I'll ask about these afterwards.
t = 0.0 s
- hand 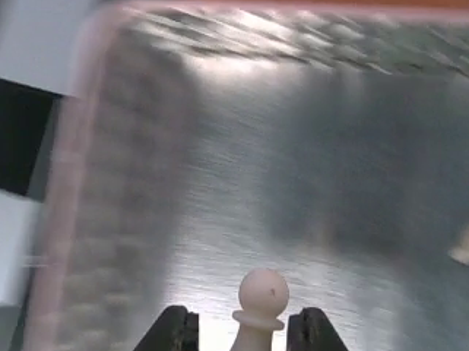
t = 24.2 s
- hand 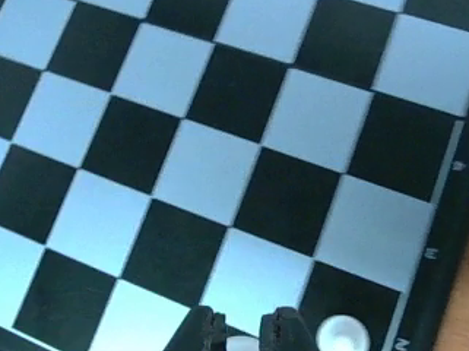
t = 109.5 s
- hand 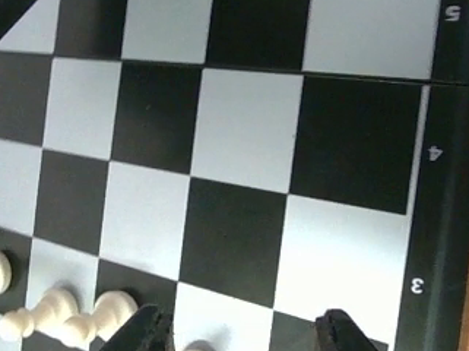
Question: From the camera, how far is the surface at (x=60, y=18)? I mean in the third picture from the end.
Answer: 6.7 inches

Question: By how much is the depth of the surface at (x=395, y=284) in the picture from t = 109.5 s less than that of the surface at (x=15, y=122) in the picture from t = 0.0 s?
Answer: 1.3 inches

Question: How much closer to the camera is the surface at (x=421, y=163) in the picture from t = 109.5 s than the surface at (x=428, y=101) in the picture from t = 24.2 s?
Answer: 2.6 inches

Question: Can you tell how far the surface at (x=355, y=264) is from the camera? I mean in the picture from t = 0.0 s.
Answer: 6.4 inches

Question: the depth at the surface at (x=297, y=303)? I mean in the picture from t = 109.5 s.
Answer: 6.0 inches

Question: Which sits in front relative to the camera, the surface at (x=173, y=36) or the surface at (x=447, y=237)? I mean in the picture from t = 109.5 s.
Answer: The surface at (x=447, y=237)

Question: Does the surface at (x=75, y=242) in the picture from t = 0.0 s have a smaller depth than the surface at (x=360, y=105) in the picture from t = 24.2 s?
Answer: Yes

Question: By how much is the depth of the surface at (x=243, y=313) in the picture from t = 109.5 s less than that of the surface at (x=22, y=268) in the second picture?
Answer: 2.2 inches

